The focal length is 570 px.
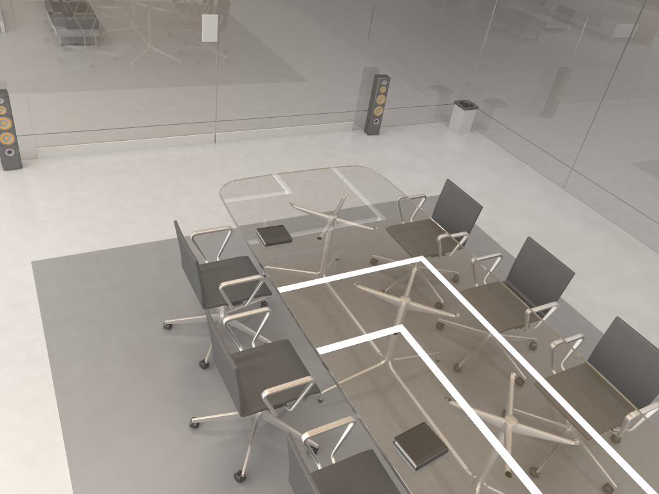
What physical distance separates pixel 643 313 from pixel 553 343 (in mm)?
2080

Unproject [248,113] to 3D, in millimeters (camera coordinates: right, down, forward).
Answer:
(-862, -1426, 6092)

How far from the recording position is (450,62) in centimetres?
700

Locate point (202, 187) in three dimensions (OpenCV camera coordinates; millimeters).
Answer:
(-1189, -557, 5341)

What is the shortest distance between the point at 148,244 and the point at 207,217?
621 millimetres

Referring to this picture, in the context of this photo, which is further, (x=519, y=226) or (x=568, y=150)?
(x=568, y=150)

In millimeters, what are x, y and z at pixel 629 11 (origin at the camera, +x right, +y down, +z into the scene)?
(2840, -2231, 5399)

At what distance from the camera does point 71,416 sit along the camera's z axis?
3.18 m

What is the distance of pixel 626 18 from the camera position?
17.8ft

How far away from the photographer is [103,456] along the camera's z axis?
3.02 m

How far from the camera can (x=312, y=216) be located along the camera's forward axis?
152 inches

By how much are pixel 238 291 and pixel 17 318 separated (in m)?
1.47

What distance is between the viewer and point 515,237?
213 inches

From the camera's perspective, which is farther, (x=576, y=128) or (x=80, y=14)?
(x=576, y=128)

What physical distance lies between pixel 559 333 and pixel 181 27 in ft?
13.8

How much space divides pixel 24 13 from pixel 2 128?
97 cm

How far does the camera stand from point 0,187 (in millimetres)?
4876

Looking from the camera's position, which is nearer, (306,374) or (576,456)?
(576,456)

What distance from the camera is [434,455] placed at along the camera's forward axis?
2.43 metres

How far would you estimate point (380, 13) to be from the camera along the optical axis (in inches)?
242

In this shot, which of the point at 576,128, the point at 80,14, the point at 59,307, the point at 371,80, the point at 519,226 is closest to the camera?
the point at 59,307

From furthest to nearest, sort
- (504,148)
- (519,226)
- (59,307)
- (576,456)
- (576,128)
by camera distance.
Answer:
(504,148) > (576,128) > (519,226) > (59,307) > (576,456)

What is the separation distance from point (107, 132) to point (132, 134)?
234 millimetres
